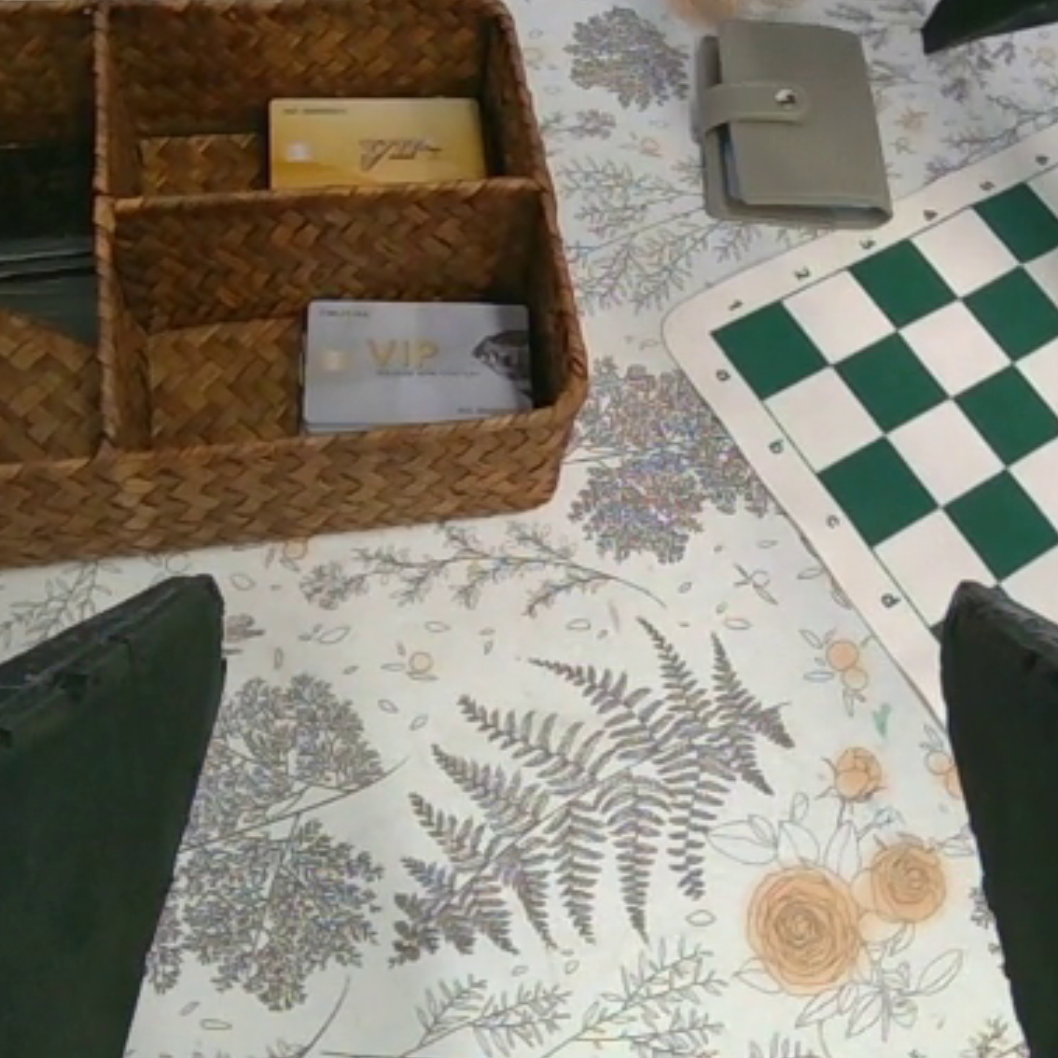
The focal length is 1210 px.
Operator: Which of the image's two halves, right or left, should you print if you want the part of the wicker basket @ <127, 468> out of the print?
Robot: right
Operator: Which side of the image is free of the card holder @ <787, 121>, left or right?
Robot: left
